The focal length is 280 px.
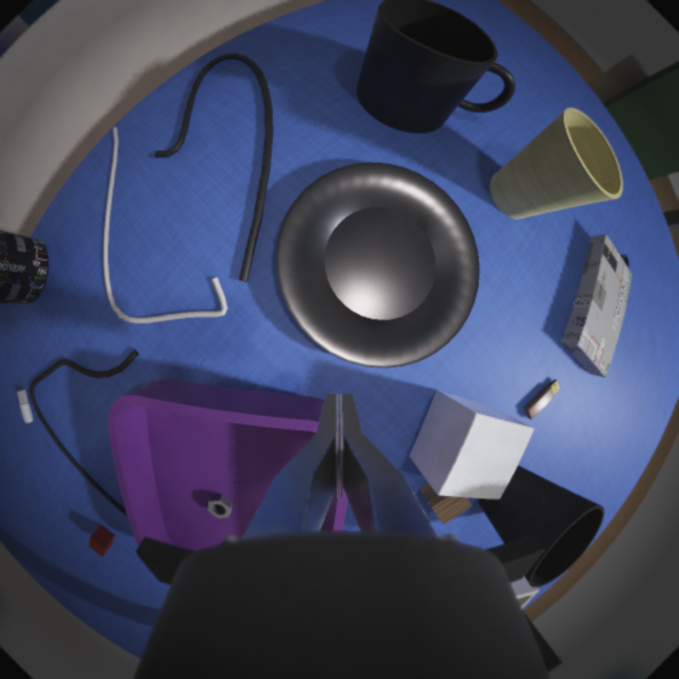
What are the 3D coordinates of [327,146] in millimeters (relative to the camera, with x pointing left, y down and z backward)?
(9, -156, -192)

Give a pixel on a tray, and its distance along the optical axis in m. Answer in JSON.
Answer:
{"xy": [206, 456], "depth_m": 0.201}

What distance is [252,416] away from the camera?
0.512 ft

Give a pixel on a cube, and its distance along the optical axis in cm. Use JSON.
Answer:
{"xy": [468, 448], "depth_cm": 16.1}

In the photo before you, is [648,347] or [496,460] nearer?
[496,460]

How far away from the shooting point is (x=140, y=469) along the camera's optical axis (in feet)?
0.572

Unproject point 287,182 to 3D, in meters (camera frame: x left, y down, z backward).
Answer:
(0.039, -0.120, -0.192)

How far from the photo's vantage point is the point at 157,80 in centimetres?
27.1

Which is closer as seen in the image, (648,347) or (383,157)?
(383,157)

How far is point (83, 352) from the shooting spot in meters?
0.183

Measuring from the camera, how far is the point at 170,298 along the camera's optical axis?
0.624 feet

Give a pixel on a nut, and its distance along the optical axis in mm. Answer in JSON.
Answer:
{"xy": [217, 508], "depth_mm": 203}

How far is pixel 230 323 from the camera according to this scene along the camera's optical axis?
0.648 feet

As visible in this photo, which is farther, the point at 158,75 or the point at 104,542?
the point at 158,75

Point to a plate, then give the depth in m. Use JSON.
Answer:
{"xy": [377, 264], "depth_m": 0.202}

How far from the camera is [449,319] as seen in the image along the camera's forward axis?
20.2 centimetres

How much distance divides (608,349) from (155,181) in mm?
478

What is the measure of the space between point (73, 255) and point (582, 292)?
0.510 m

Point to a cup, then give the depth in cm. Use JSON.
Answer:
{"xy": [546, 519], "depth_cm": 14.5}

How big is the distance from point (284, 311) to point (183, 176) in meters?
0.144

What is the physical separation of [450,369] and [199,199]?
24.3 cm

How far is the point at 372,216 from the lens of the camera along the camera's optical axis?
0.649 ft
